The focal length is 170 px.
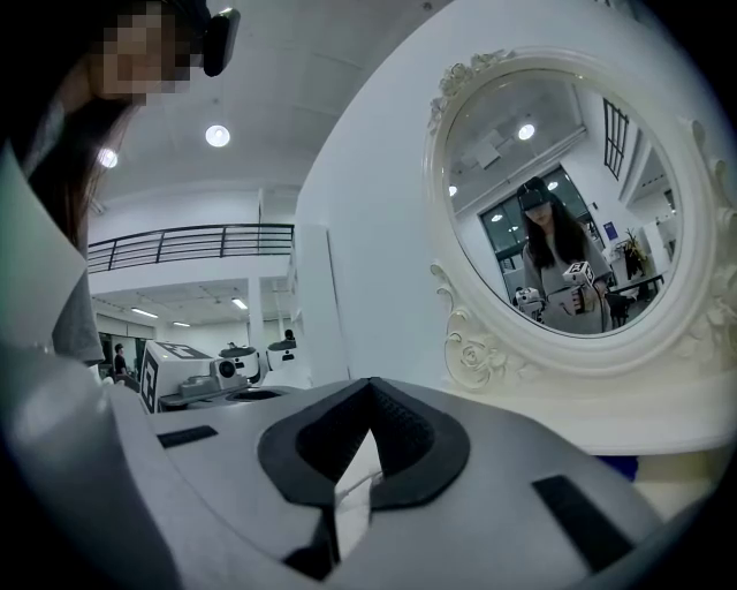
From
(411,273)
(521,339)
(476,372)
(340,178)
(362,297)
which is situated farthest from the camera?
(340,178)

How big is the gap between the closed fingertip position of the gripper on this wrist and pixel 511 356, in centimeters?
32.0

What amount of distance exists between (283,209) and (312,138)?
6.471 ft

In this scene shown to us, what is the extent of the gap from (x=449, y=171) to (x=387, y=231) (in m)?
0.301

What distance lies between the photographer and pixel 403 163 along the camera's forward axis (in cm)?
48.3

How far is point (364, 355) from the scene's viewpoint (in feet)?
2.858

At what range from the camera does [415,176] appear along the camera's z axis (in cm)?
45.1

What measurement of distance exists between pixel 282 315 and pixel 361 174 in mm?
4664

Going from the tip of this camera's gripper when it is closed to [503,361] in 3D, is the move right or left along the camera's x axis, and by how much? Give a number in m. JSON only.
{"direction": "right", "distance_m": 0.265}

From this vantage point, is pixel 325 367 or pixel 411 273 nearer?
pixel 411 273

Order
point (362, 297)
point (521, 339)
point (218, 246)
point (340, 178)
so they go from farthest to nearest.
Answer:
point (218, 246) > point (340, 178) > point (362, 297) > point (521, 339)

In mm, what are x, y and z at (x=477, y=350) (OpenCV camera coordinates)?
(217, 116, 312)

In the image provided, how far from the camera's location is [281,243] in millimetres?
3453

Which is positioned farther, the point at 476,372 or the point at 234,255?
the point at 234,255

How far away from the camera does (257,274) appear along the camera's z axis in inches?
115.69

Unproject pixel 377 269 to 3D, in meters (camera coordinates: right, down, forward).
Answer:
(0.027, -0.102, 0.706)

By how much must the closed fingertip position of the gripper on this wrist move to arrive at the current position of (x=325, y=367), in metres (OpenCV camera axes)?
(-0.290, 0.427, 0.964)

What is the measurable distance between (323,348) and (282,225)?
3536mm

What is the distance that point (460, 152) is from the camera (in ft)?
1.087

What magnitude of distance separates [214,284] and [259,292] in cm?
99.1

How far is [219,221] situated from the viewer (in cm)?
314.4

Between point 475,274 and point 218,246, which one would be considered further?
point 218,246

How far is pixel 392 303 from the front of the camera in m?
0.633

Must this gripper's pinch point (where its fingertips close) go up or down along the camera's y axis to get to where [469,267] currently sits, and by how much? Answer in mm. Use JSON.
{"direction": "up", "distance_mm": 108}

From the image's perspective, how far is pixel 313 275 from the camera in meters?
1.185

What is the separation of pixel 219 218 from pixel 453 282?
16.446ft

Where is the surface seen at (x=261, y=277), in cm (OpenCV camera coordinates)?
(-206.2, -31.8, 297.6)
